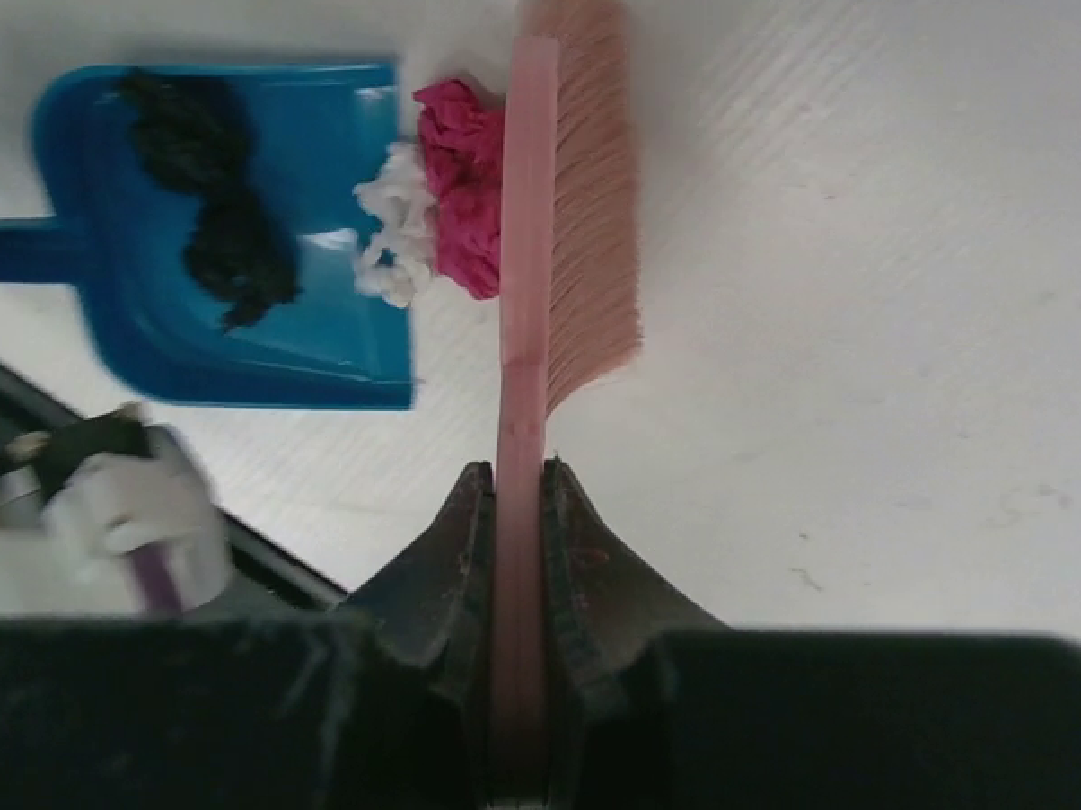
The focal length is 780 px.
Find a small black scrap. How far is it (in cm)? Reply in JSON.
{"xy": [191, 144], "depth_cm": 24.6}
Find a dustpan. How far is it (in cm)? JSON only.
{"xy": [322, 356], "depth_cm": 30.0}
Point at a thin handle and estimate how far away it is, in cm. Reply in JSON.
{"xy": [4, 252], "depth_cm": 25.6}
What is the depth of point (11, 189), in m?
0.283
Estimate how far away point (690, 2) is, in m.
0.210
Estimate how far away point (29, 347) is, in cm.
32.4
